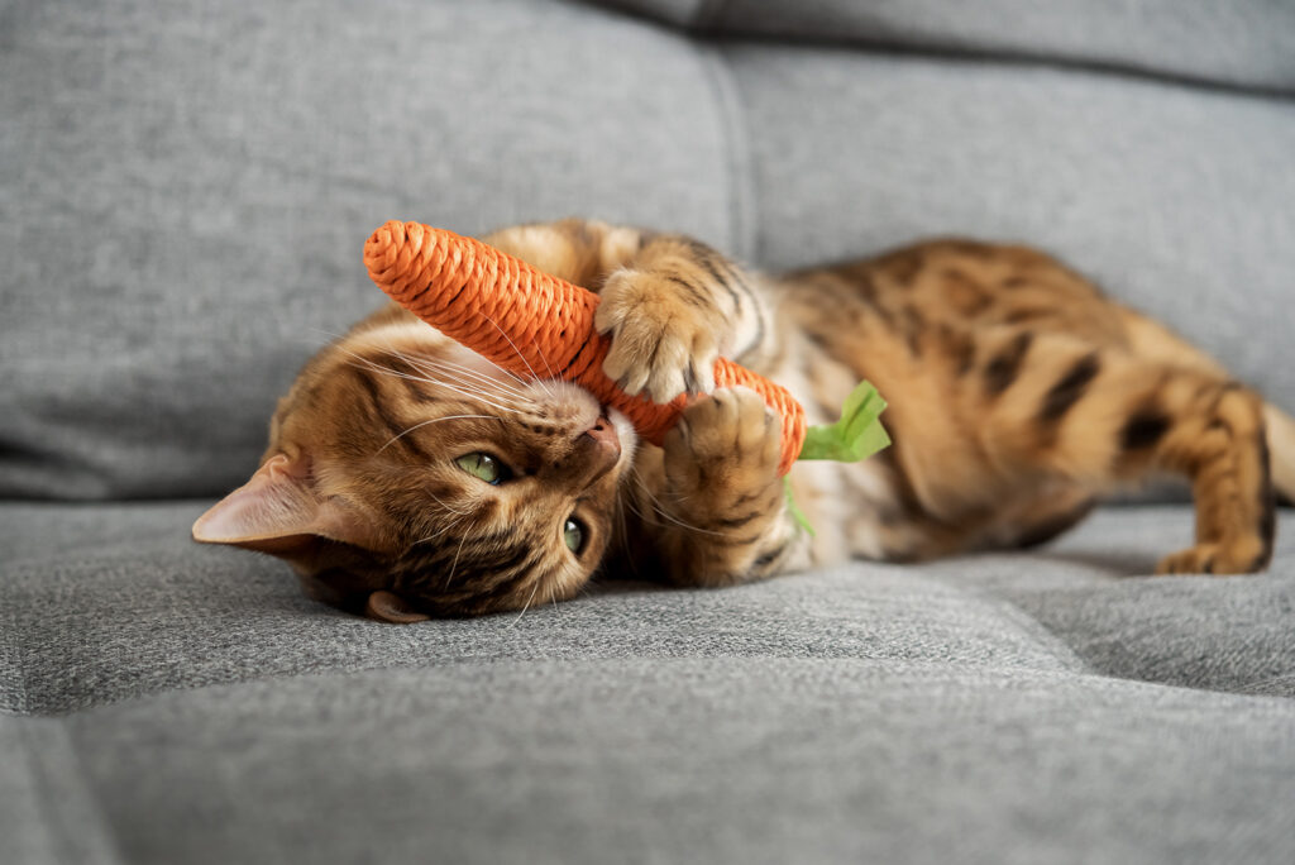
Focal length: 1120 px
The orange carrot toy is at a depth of 360 millimeters.
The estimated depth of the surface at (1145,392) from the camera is 520 millimeters.
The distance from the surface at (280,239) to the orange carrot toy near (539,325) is 231 millimeters.
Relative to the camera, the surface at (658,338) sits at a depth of 359 millimeters.
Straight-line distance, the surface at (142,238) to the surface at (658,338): 289 millimeters.
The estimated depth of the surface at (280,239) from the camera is 534 millimeters.
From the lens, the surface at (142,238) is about 514 millimeters away.
